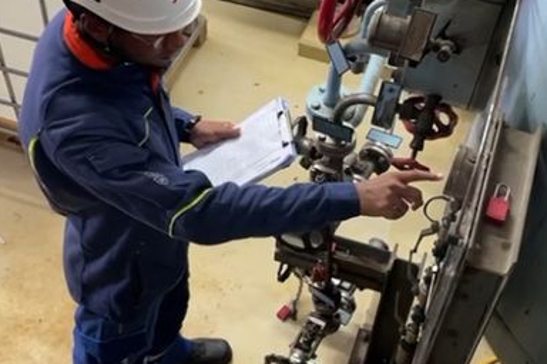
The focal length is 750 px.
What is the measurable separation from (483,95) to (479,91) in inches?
0.6

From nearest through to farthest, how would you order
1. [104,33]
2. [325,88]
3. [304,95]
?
[104,33] < [325,88] < [304,95]

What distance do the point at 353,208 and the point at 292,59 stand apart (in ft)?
4.56

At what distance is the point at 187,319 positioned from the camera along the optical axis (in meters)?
1.73

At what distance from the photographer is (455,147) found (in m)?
2.08

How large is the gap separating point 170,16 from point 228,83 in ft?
4.06

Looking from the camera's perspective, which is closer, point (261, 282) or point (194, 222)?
point (194, 222)

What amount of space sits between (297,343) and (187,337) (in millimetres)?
373

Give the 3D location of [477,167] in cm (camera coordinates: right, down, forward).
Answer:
(24, -2, 87)

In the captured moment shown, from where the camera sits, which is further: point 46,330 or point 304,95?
point 304,95

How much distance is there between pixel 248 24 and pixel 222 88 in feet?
1.12

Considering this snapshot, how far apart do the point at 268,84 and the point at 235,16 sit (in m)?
0.37

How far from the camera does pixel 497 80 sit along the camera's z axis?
1.08 metres

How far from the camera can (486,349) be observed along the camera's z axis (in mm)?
1681

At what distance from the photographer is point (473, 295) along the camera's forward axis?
820mm

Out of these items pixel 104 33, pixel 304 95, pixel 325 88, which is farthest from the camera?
pixel 304 95

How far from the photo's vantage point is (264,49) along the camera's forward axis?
7.84 ft

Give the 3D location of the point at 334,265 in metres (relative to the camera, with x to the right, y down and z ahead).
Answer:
(0.11, 0.15, 1.32)

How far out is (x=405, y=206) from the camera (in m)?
1.05

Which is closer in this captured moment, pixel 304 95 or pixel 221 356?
pixel 221 356

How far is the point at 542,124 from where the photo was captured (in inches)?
34.6

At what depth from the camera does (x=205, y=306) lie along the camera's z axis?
5.74ft

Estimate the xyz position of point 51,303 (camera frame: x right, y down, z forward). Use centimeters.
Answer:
(-49, 27, 174)
